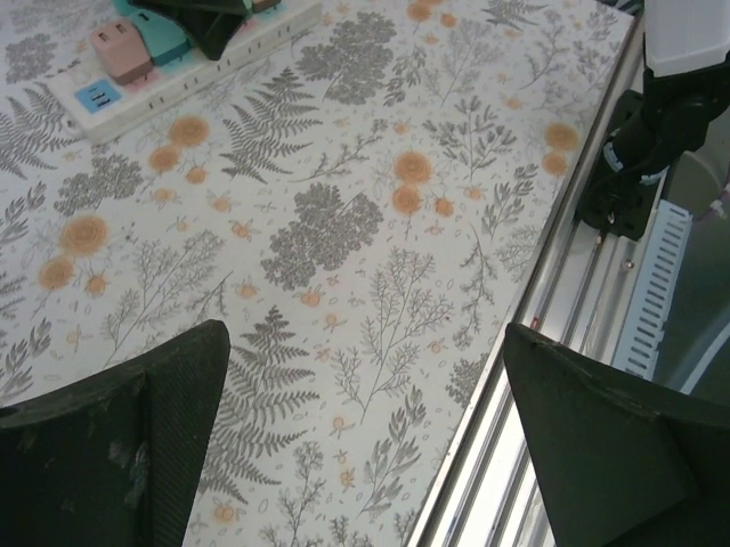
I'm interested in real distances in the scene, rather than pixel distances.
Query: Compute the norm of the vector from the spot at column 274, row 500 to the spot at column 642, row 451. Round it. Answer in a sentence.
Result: The spot at column 642, row 451 lies at a distance from the spot at column 274, row 500 of about 13 inches.
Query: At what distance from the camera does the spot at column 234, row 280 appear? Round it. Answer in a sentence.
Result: The camera is separated from the spot at column 234, row 280 by 16 inches.
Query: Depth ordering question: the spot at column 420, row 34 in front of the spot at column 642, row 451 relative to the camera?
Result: No.
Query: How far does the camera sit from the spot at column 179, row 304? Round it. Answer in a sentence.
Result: The spot at column 179, row 304 lies at roughly 16 inches from the camera.
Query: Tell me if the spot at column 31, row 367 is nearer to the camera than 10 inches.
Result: No.
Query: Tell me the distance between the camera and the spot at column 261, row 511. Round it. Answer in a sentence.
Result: From the lens, the spot at column 261, row 511 is about 13 inches away.
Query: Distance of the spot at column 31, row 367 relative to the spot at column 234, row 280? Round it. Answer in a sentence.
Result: Measured in 3D, the distance from the spot at column 234, row 280 to the spot at column 31, row 367 is 7 inches.
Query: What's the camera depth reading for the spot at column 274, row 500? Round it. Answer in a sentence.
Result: The photo places the spot at column 274, row 500 at a depth of 13 inches.
